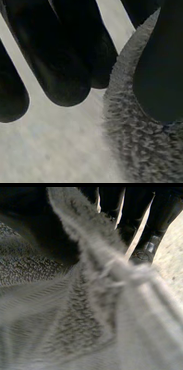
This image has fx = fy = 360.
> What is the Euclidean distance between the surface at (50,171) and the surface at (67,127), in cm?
approx. 7.6 cm
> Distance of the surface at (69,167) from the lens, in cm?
approx. 57.9 cm
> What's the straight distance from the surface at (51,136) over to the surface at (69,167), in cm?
approx. 5.8 cm
